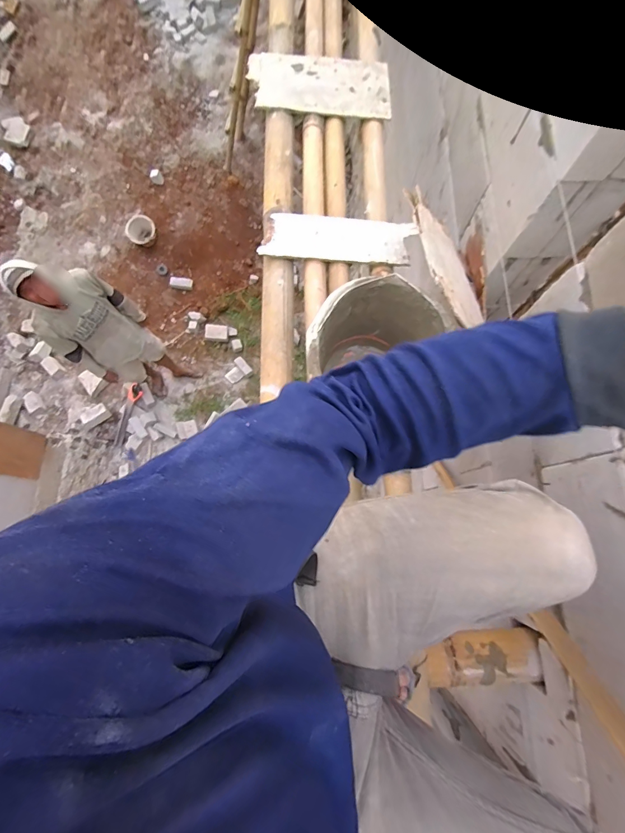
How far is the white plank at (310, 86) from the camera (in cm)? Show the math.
Edges: (247, 79), (390, 90)
Real span ≈ 39.6 cm
Span in the image = √((390 - 247)² + (90 - 79)²) = 143 px
Focal length ≈ 370 px
Distance = focal length · real span / span in the image = 370 · 39.6 / 143 = 102.5 cm
